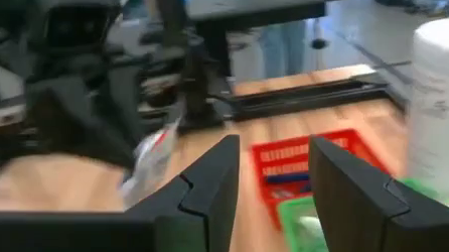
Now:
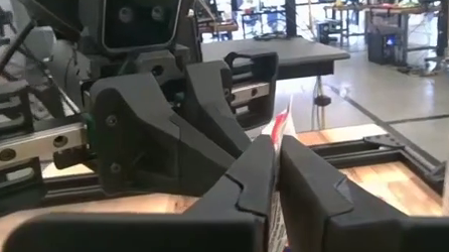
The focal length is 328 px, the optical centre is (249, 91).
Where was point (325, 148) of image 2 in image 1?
[313, 88]
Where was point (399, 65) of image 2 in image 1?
[406, 5]
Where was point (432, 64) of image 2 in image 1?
[441, 2]
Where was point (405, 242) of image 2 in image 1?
on the gripper
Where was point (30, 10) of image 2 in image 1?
moved
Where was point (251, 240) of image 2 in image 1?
on the gripper
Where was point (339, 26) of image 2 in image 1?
out of view
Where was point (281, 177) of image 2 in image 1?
on the gripper
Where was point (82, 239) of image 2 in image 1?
on the gripper
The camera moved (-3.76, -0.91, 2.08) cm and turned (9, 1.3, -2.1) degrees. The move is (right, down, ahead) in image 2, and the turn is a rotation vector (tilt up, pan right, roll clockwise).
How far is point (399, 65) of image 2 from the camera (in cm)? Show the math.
Same point in image 1: (406, 5)
Lens distortion: small
With the camera's turn undone = (406, 5) rotated by (-9, -1.3, 2.1) degrees = (395, 64)
Disparity in x = 395 - 399 = -4 px, too small to triangulate
Depth ~ 460.9 cm
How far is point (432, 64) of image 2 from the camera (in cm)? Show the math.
Same point in image 1: (441, 2)
Lens distortion: small
With the camera's turn undone = (441, 2) rotated by (-9, -1.3, 2.1) degrees = (428, 63)
Disparity in x = 428 - 432 = -4 px, too small to triangulate
Depth ~ 425.1 cm
